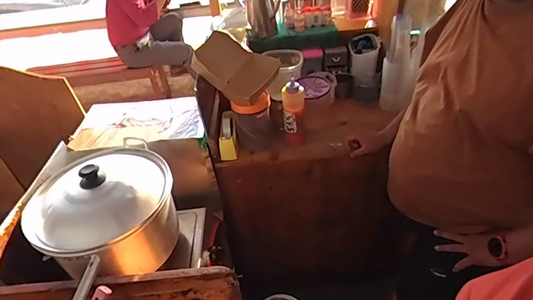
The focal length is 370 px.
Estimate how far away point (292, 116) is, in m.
1.147
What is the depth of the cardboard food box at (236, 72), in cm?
114.5
